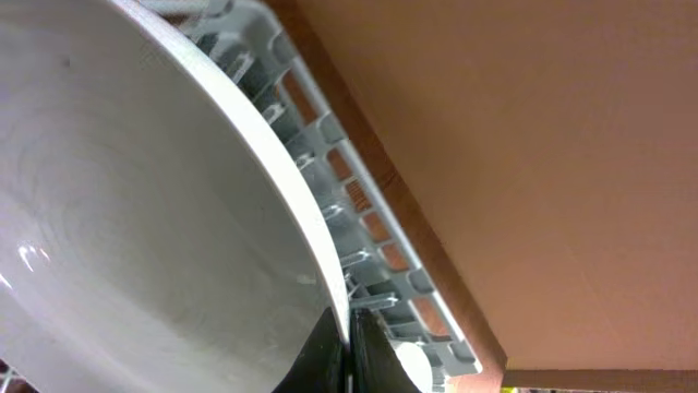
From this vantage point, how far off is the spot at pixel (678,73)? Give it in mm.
about 315 mm
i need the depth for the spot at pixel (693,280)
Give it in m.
about 0.411 m
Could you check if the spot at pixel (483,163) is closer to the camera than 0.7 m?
yes
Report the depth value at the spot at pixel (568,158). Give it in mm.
about 396 mm
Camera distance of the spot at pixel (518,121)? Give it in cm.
about 39.7 cm
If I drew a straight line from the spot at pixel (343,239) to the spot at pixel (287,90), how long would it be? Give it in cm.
about 18.5 cm
